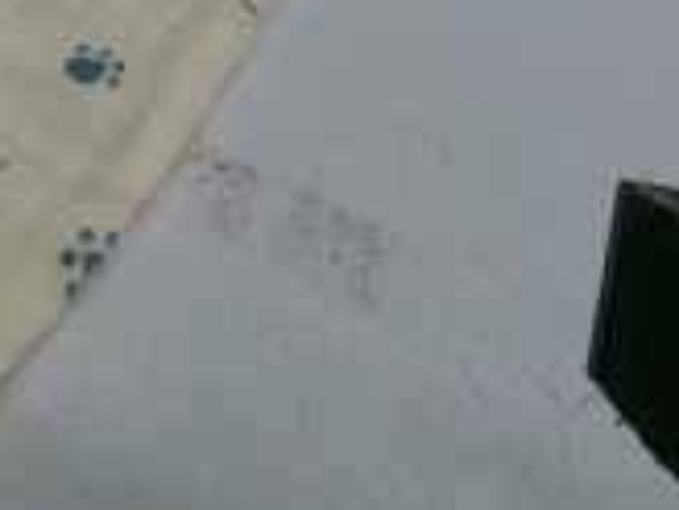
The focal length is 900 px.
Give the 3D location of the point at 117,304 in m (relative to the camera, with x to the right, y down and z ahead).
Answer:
(-0.043, 0.010, 0.170)

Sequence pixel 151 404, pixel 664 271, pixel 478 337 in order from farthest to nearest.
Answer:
pixel 478 337
pixel 151 404
pixel 664 271

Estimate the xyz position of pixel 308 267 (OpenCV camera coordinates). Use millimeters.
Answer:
(-7, 2, 183)

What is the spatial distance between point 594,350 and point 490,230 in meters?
0.090

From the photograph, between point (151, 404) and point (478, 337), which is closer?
point (151, 404)

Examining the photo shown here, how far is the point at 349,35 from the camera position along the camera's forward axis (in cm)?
23.2

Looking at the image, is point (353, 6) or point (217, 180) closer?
point (217, 180)

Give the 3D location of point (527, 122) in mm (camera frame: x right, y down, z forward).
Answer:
(42, -31, 220)

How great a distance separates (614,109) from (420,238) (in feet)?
0.216

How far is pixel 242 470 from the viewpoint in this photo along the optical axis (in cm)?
15.5

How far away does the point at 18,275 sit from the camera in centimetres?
17.0

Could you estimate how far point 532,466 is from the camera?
0.166 metres

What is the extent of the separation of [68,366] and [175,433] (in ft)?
0.077

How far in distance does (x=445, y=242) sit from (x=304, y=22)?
0.246ft

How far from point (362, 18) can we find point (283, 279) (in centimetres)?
8.8

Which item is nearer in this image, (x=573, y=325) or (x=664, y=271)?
(x=664, y=271)

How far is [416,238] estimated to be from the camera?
7.61 inches

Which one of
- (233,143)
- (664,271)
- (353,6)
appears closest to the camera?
(664,271)

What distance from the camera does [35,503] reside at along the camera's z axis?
0.143 meters

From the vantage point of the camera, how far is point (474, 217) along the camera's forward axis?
0.654 feet

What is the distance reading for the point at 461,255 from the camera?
0.631ft

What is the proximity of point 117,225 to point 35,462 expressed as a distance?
0.054 meters

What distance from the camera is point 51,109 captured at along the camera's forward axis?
19.9cm
